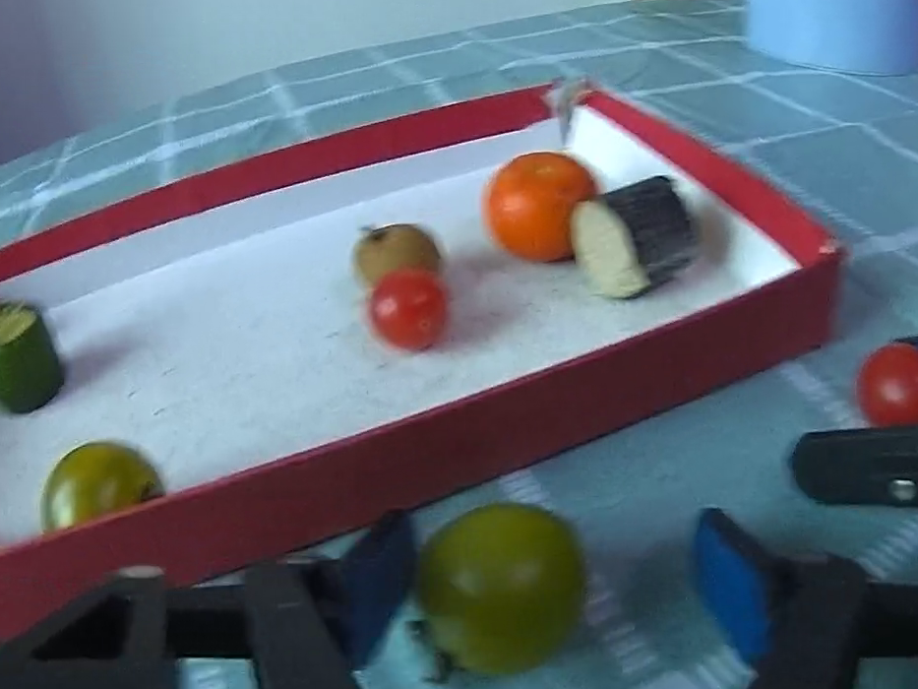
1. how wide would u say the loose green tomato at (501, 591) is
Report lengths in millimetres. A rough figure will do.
~32 mm
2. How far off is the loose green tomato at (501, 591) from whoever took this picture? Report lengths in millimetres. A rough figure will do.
~128 mm
